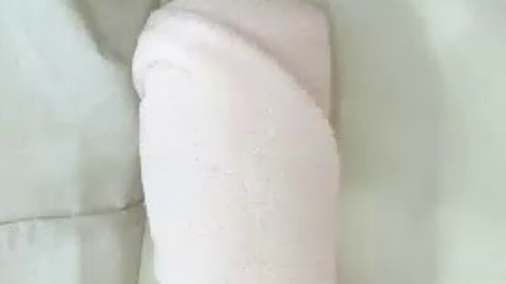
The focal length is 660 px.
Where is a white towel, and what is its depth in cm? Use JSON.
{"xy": [241, 165], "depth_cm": 22.1}
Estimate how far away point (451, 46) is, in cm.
22.9
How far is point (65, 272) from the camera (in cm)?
27.5
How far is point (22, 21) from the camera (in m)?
0.221
